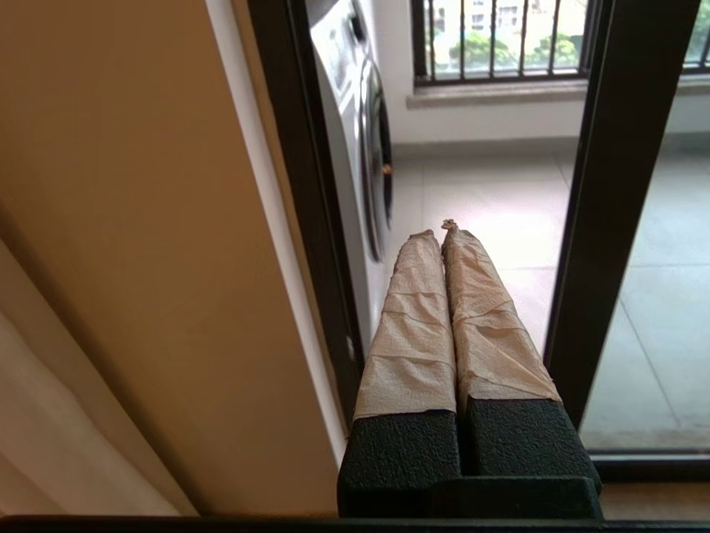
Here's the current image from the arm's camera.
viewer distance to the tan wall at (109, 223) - 597mm
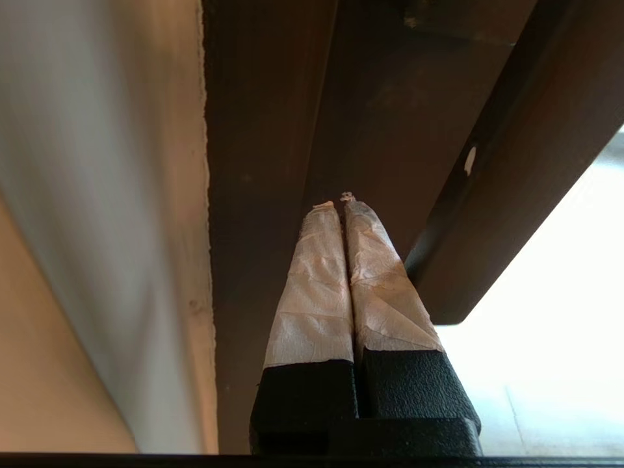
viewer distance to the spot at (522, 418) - 1153mm
